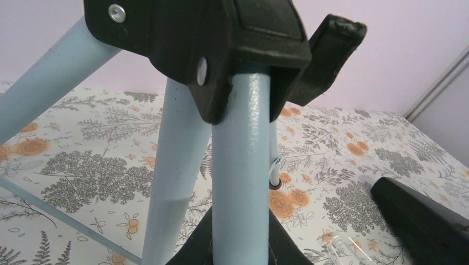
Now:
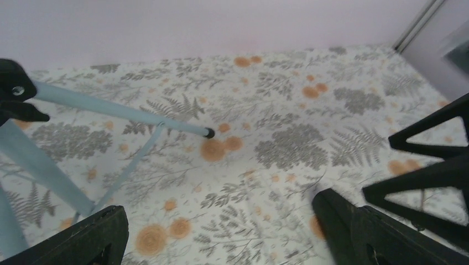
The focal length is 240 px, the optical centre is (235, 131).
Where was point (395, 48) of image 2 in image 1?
[406, 118]
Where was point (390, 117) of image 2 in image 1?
[435, 182]
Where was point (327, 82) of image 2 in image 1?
[366, 141]
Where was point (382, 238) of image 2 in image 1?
on the gripper
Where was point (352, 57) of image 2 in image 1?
[377, 121]
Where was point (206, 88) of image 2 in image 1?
hidden
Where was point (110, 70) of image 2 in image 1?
[147, 99]
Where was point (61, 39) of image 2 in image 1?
hidden
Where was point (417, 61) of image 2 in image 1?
[427, 131]
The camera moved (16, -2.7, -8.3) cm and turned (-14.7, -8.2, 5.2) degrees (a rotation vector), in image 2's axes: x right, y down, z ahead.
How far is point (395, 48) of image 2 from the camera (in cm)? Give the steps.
Same point in image 1: (406, 118)
Lens distortion: small
With the camera's turn undone = (406, 118) rotated by (14.7, 8.2, -5.2) degrees = (472, 27)
Disparity in x = 472 - 395 = 77 px
Pixels from centre = 472 - 235 = 237 px
Depth = (focal length × move right - pixels from centre × move ahead) / disparity = (240 × 16 - 237 × (-8.3)) / 77 = (3840 - (-1967.1)) / 77 = 5807.1 / 77 = 75.4 cm
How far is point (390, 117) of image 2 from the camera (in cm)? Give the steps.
Same point in image 1: (435, 182)
Lens distortion: small
With the camera's turn undone = (435, 182) rotated by (14.7, 8.2, -5.2) degrees = (500, 100)
Disparity in x = 500 - 390 = 110 px
Pixels from centre = 500 - 235 = 265 px
Depth = (focal length × move right - pixels from centre × move ahead) / disparity = (240 × 16 - 265 × (-8.3)) / 110 = (3840 - (-2199.5)) / 110 = 6039.5 / 110 = 54.9 cm
